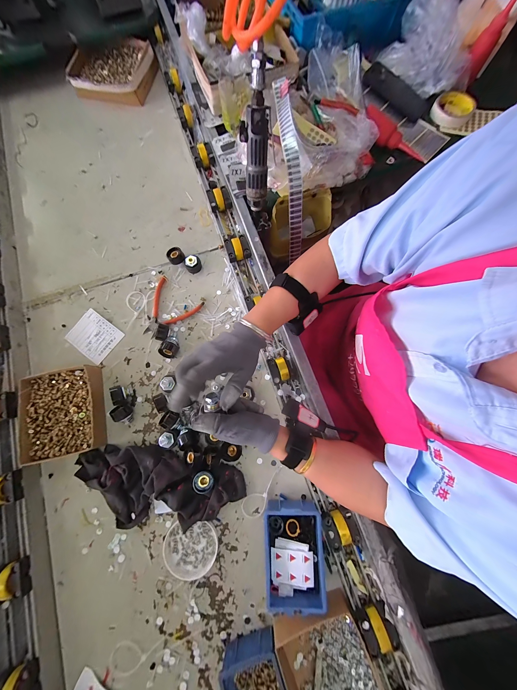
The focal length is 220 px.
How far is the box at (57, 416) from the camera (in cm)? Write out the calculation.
Opposite edges: (62, 369), (62, 457)
True size across the view: about 18.2 cm
Apparent size = 457 - 369 = 88 px
Depth = focal length * true size / apparent size = 220 * 18.2 / 88 = 45.5 cm
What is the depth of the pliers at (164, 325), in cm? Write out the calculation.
Opposite edges: (143, 333), (204, 302)
True size across the view: about 15.9 cm
Apparent size = sqrt((204 - 143)^2 + (333 - 302)^2) = 68 px
Depth = focal length * true size / apparent size = 220 * 15.9 / 68 = 51.4 cm
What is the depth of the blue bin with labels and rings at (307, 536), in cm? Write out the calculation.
Opposite edges: (285, 497), (289, 616)
True size across the view: about 21.4 cm
Apparent size = sqrt((289 - 285)^2 + (616 - 497)^2) = 119 px
Depth = focal length * true size / apparent size = 220 * 21.4 / 119 = 39.6 cm
